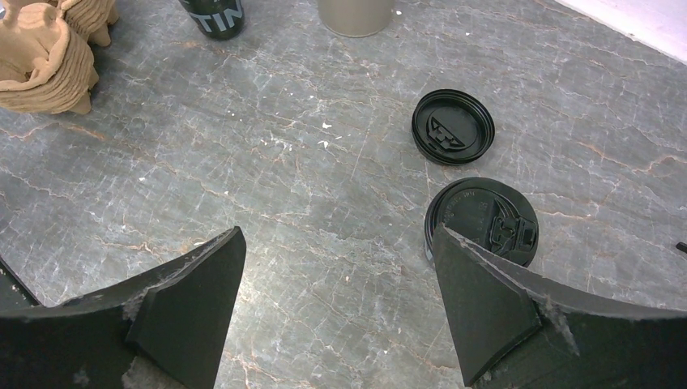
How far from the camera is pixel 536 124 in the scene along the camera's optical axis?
1.376ft

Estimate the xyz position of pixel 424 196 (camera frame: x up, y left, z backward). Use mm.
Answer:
(-1, -93, -394)

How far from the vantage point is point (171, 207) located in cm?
39.9

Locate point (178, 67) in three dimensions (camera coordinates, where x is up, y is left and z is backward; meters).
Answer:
(0.171, 0.218, -0.465)

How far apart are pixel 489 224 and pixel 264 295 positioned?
0.756 feet

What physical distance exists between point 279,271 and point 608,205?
1.204 feet

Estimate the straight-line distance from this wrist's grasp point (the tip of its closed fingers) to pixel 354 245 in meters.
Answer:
0.232

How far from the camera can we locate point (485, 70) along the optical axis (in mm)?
448

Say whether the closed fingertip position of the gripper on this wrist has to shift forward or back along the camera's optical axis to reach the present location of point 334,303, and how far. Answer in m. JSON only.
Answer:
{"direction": "forward", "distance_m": 0.209}

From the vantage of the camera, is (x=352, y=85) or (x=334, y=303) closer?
(x=334, y=303)

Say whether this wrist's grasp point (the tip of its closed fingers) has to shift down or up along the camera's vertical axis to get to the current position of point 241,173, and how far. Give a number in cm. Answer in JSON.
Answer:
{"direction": "up", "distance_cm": 4.2}

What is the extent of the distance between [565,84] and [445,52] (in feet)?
0.504

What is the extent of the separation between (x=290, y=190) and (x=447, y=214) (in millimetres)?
188

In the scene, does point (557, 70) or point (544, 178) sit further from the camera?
point (557, 70)

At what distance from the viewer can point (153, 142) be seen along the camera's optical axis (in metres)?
0.429

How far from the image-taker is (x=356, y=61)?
459mm

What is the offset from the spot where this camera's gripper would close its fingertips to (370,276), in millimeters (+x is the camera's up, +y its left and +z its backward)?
(-68, -32, -217)

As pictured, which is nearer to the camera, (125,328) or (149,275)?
(125,328)

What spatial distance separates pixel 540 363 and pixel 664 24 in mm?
597

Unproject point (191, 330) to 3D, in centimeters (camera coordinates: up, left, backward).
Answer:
(-3.7, 4.2, -9.7)

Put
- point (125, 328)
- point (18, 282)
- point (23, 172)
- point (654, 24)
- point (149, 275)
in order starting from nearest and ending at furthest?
point (125, 328) < point (149, 275) < point (18, 282) < point (23, 172) < point (654, 24)

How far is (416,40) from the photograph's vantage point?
46.7cm

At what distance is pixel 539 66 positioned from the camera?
0.447 meters

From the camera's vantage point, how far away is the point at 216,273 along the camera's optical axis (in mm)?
115

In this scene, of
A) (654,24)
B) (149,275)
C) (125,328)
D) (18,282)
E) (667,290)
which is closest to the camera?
(125,328)

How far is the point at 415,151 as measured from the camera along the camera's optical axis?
16.25 inches

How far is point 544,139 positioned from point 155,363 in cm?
44.9
